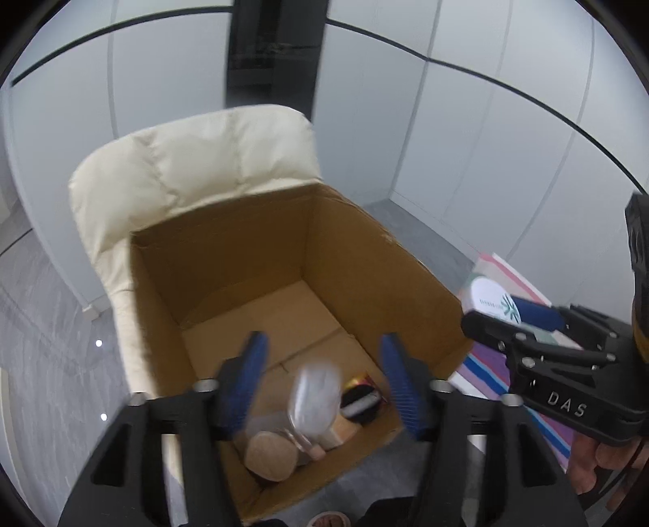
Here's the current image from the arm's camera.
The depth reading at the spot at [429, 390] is seventy-four millimetres.
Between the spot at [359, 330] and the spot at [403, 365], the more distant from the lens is the spot at [359, 330].
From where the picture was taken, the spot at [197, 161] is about three hundred ninety-six millimetres away.
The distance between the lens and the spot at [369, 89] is one thousand eleven millimetres.
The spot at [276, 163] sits four hundred seventy-nine millimetres from the camera.
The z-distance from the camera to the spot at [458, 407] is sixty millimetres.
